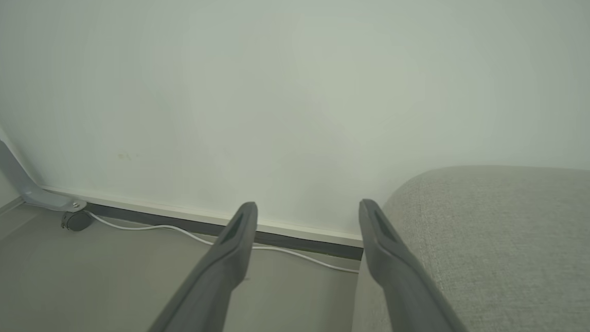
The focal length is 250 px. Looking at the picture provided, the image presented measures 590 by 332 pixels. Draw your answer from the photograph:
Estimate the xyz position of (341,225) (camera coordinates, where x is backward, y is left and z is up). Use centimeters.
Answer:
(-56.7, -10.6, -13.6)

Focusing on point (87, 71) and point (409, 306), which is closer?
point (409, 306)

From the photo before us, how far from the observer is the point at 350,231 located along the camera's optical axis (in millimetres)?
570

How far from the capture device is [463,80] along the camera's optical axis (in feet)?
1.181

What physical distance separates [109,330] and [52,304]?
0.552 feet

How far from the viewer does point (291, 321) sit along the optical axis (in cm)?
47.0

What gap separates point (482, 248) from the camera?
0.166m

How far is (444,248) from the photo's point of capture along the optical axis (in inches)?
7.07

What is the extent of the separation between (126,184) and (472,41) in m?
0.791

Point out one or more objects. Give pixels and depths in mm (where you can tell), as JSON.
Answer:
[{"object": "seat", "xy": [515, 247], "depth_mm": 157}, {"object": "white cable", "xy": [192, 236]}]

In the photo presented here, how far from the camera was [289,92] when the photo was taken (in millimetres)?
436

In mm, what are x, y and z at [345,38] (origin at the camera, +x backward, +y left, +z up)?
(-374, -73, 183)

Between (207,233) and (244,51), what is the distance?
469 millimetres

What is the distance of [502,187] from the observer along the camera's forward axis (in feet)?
0.722

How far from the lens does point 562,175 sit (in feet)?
0.755

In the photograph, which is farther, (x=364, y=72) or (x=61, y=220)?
(x=61, y=220)

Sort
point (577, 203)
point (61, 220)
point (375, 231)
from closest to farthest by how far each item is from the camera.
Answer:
point (375, 231) < point (577, 203) < point (61, 220)

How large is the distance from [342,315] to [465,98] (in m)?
0.443
